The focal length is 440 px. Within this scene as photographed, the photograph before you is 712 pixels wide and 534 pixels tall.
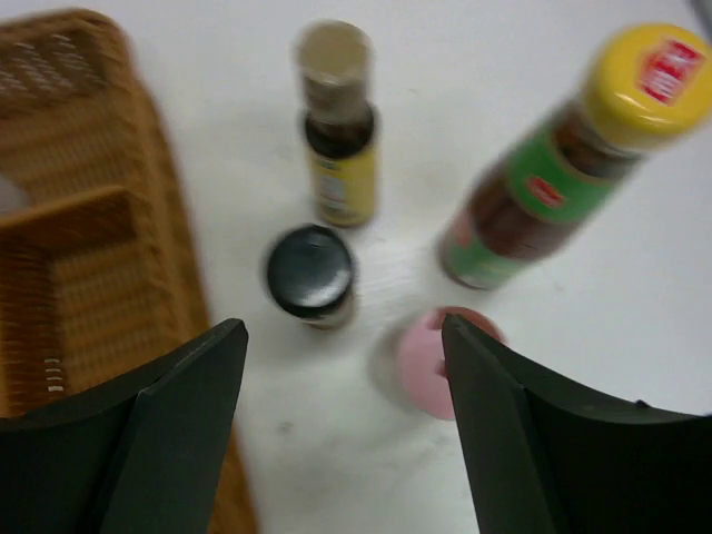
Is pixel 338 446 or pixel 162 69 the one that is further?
pixel 162 69

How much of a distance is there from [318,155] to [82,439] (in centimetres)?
16.3

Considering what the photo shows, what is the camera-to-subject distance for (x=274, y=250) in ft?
0.627

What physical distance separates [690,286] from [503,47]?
217mm

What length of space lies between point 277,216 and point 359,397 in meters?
0.134

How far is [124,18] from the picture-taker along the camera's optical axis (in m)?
0.339

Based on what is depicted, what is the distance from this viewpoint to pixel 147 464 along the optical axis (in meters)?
0.081

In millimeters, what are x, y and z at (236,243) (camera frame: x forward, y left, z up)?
(299, 83, 19)

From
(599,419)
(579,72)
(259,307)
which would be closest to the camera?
(599,419)

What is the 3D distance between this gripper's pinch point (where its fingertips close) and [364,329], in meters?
0.139

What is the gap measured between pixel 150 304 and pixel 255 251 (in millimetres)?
75

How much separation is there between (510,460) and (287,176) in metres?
0.259

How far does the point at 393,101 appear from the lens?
1.056 ft

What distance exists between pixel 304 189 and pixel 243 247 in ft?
0.192

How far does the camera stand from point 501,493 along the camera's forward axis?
0.303 feet

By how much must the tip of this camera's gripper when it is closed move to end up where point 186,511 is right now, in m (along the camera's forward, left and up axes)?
(-0.051, 0.034, -0.035)

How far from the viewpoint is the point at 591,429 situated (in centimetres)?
5.6

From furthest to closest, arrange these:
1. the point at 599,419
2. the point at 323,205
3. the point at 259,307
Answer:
the point at 259,307
the point at 323,205
the point at 599,419

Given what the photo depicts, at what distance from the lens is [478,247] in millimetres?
218

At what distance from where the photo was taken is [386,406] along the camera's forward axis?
276mm

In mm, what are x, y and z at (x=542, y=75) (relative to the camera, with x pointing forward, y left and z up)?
(326, -139, 147)

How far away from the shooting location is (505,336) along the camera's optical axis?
285 millimetres

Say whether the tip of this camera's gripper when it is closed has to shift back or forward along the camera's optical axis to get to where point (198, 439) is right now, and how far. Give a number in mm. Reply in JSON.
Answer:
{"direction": "back", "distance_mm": 43}

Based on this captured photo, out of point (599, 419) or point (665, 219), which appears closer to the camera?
point (599, 419)

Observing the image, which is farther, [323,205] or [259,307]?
[259,307]

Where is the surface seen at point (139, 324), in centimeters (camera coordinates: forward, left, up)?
(28.0, 14.0, -3.4)

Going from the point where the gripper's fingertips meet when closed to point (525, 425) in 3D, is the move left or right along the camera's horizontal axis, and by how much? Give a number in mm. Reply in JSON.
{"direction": "right", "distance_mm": 35}
